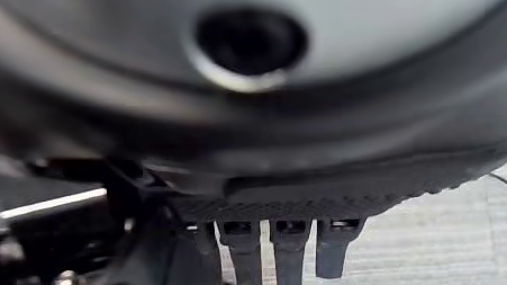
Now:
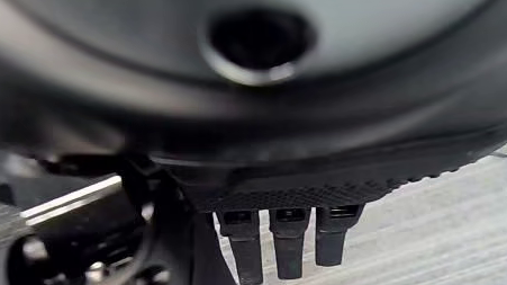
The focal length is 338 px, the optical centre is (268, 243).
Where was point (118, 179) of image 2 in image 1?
moved
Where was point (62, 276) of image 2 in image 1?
on the gripper
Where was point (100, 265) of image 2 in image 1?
moved
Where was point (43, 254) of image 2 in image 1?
moved
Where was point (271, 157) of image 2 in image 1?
on the gripper
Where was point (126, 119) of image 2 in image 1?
on the gripper
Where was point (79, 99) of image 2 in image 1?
on the gripper
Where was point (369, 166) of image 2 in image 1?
on the gripper
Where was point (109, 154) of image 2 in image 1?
on the gripper
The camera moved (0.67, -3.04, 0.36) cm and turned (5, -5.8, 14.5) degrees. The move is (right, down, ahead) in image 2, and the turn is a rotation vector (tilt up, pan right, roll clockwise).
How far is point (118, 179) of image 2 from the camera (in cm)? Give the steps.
Same point in image 1: it moved, so can't triangulate
Estimated depth ≈ 6.2 cm
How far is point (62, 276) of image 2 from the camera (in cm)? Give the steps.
Same point in image 1: it moves with the camera, so can't triangulate
Estimated depth ≈ 6.1 cm
